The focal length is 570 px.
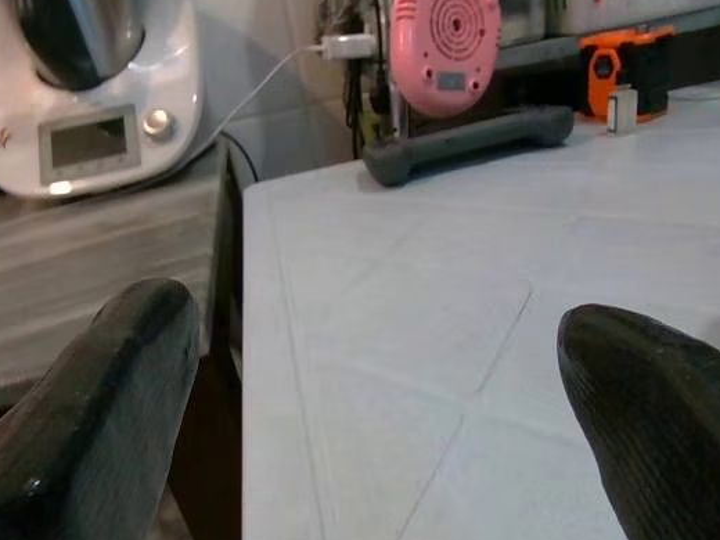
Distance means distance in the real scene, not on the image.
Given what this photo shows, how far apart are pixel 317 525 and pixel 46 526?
15.5 cm

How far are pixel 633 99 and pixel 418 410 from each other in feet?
1.50

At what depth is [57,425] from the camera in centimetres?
5.9

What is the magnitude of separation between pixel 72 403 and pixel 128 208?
60.8cm

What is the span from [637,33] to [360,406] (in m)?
0.53

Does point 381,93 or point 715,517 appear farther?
point 381,93

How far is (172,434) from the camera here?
88 millimetres

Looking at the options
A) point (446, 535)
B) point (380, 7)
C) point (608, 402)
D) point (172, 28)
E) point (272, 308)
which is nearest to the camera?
point (608, 402)

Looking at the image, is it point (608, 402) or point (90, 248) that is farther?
point (90, 248)

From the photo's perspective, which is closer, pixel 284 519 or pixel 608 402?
pixel 608 402

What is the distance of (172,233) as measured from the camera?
0.51 metres

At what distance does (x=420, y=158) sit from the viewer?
532mm

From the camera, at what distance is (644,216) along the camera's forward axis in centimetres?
37.8

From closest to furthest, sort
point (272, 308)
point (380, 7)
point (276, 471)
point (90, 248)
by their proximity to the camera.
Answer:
point (276, 471) → point (272, 308) → point (90, 248) → point (380, 7)

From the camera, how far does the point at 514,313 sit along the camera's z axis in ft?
0.97

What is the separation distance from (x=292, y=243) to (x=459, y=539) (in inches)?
12.00

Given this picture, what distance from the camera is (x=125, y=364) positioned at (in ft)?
0.23

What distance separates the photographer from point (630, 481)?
78 mm

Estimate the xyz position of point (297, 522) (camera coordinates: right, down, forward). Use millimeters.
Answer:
(-23, 91, 196)

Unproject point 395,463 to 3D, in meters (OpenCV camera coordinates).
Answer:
(0.014, 0.075, 0.213)

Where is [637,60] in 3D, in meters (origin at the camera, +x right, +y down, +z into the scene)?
(0.283, -0.214, 0.571)

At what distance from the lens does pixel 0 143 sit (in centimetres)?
66.5

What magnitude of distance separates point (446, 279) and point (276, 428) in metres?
0.15
